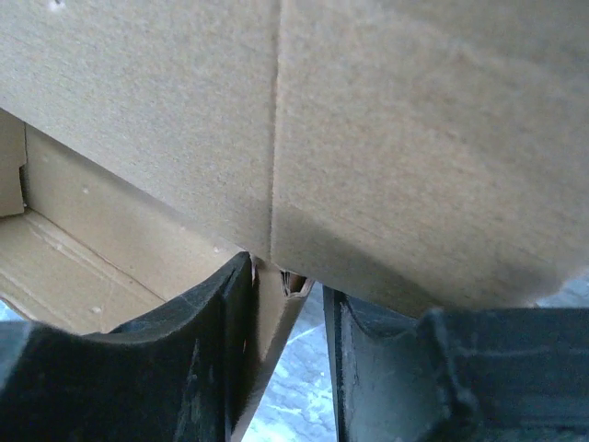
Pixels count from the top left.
<question>If you read the photo like a line of Hebrew text, does the box at (95,253) come after or before the middle?</question>
<answer>After</answer>
<question>If a crop mistakenly cut the part of the box at (95,253) out of the photo, which half was kept, left or right?</question>
<answer>Right</answer>
